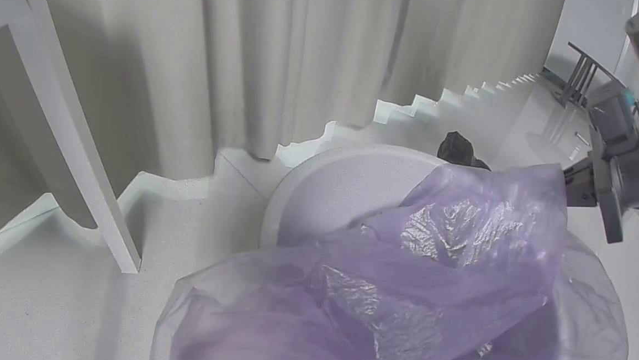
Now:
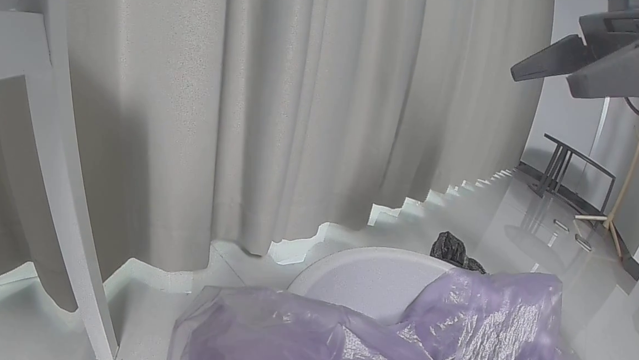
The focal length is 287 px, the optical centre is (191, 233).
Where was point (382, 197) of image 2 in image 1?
[388, 94]
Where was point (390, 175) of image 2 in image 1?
[396, 72]
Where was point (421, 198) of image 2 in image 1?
[434, 97]
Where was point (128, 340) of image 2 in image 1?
[149, 251]
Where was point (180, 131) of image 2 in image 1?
[171, 44]
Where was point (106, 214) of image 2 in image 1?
[111, 136]
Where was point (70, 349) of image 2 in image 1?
[98, 267]
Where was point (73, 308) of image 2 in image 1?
[94, 226]
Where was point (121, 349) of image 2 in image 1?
[144, 261]
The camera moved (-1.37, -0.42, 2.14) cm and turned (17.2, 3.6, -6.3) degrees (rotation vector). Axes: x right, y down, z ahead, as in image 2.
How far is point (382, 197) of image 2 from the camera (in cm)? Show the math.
Same point in image 1: (388, 94)
Lens distortion: too large to triangulate
Estimated depth ≈ 71.6 cm
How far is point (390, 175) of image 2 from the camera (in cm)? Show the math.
Same point in image 1: (396, 72)
Lens distortion: too large to triangulate
Estimated depth ≈ 68.0 cm
